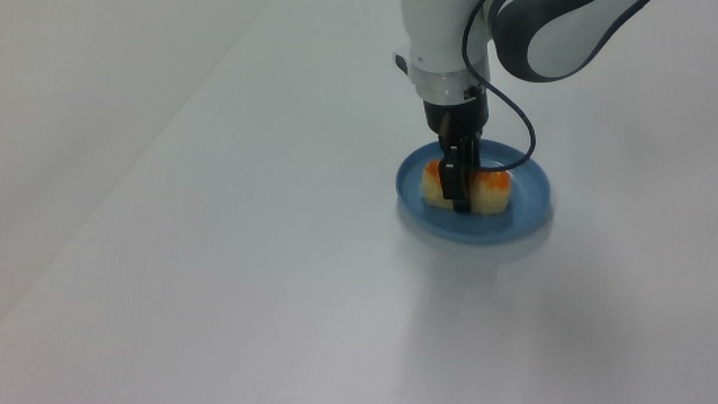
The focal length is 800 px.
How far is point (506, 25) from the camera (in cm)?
77.9
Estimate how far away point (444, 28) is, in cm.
83.6
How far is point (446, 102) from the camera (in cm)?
89.9
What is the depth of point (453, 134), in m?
0.935
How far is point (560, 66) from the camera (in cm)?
77.0
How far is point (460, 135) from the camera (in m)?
0.934
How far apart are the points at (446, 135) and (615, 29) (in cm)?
23.9
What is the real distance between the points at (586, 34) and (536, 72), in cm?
5.8
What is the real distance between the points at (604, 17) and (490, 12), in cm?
11.5
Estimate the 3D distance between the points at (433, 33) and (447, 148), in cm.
16.9
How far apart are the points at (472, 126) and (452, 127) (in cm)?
2.3
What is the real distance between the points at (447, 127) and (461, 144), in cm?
3.1
